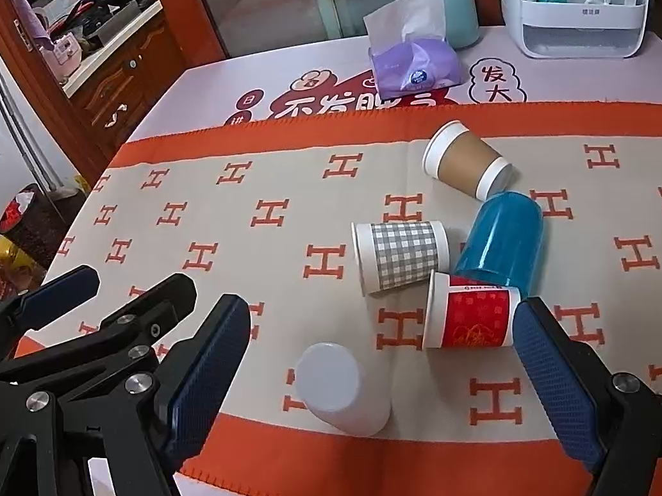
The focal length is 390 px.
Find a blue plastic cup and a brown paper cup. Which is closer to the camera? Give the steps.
Blue plastic cup: pixel (500, 249), depth ≈ 34.8 cm
Brown paper cup: pixel (458, 157), depth ≈ 44.1 cm
Depths: 34.8 < 44.1
Closer: blue plastic cup
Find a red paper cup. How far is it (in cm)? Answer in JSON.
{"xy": [468, 313], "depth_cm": 31.2}
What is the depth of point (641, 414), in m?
0.064
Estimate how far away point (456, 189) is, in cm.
48.4
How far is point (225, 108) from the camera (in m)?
0.732
